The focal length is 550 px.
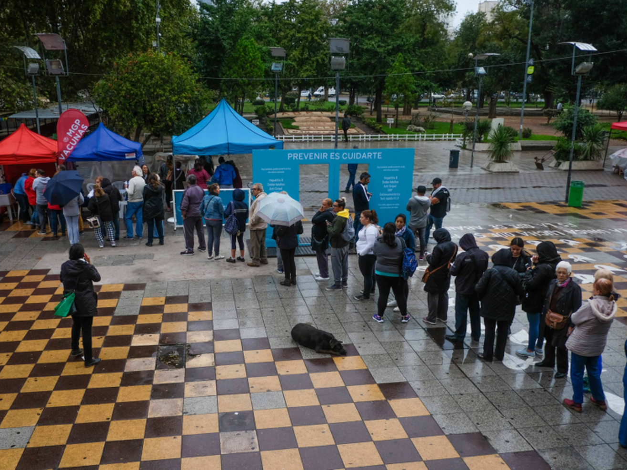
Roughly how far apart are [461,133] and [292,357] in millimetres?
29378

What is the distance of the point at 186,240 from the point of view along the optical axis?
12.0 meters

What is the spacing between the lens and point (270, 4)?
50.4m

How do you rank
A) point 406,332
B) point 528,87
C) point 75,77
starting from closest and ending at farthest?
point 406,332 < point 75,77 < point 528,87

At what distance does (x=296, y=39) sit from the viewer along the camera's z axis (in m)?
45.1

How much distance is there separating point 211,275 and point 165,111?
10.1m

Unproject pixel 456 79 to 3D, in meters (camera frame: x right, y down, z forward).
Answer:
(13.57, -14.73, 52.33)

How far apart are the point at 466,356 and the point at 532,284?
1360 mm

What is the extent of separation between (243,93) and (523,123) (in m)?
23.5

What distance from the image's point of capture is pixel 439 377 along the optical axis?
7060 millimetres

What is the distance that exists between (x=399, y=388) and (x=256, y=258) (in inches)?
202

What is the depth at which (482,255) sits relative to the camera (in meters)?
7.42

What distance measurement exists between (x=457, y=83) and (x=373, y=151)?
150ft

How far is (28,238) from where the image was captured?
1309 centimetres

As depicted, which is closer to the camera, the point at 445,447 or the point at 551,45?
the point at 445,447

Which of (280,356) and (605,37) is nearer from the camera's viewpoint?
(280,356)

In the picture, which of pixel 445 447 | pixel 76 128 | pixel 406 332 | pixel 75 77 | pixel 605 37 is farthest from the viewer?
pixel 605 37

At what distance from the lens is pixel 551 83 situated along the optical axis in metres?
44.7

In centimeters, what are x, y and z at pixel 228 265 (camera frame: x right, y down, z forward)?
(-174, 63, 1126)

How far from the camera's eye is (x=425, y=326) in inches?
336

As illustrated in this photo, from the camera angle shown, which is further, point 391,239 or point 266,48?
point 266,48

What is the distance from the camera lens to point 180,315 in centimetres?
886

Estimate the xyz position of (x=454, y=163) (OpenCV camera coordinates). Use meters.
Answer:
(6.31, -3.17, 24.64)
